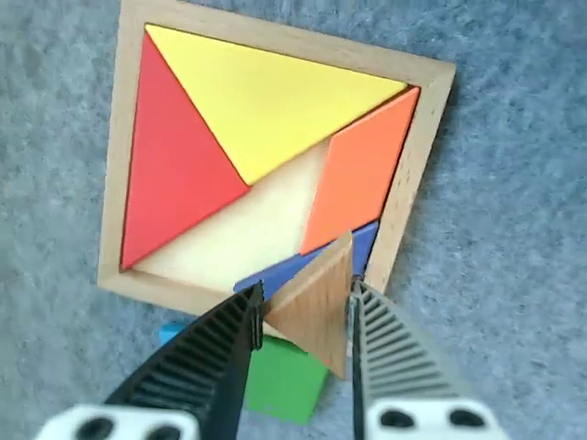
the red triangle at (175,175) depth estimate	16.4 cm
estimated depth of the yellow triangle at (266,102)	15.1 cm
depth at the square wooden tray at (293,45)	14.5 cm
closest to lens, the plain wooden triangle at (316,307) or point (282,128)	the plain wooden triangle at (316,307)
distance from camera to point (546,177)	15.3 cm
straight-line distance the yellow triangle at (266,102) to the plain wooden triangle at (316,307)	7.8 cm
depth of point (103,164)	17.7 cm
